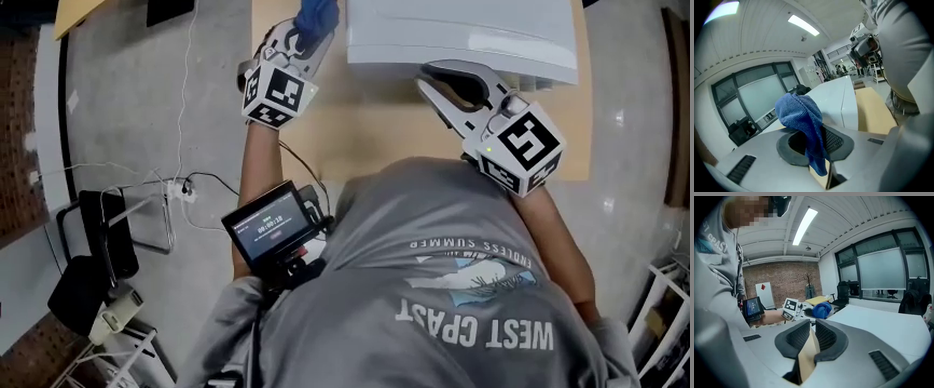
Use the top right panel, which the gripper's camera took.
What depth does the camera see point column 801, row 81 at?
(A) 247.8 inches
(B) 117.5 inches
B
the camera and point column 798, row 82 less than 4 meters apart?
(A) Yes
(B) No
A
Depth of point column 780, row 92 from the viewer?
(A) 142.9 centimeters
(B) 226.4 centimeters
B
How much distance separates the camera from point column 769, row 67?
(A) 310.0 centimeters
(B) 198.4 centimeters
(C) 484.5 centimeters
B
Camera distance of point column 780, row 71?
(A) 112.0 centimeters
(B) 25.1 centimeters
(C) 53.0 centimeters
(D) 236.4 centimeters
D
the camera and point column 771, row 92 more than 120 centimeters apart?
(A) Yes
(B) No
A
